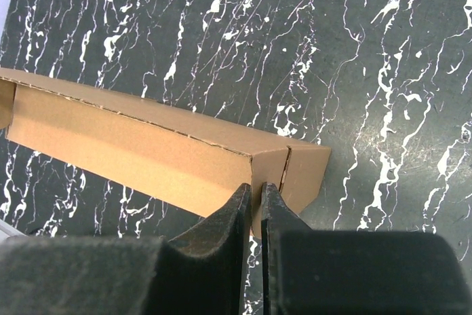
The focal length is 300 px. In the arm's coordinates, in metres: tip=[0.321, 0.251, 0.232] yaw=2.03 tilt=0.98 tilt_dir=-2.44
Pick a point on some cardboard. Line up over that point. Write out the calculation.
Cardboard: pixel (173, 152)
Spot straight below the gripper: (319, 180)
Gap right in the image ~ -0.069 m
Gap up in the image ~ 0.023 m
Image right, in the arm's axes = (cos(yaw), sin(yaw)) = (cos(2.03), sin(2.03)) = (-0.443, 0.896)
Image up, in the arm's axes = (-sin(yaw), cos(yaw)) = (-0.896, -0.443)
Move = gap right * image right + gap up * image up = -0.069 * (-0.443, 0.896) + 0.023 * (-0.896, -0.443) = (0.010, -0.072) m
Goal = tip + move = (0.321, 0.251) + (0.010, -0.072) = (0.331, 0.179) m
Distance to move = sqrt(0.010**2 + (-0.072)**2) = 0.073 m
Lined up to begin with (within 0.02 m)? 0.073 >= 0.02, so no
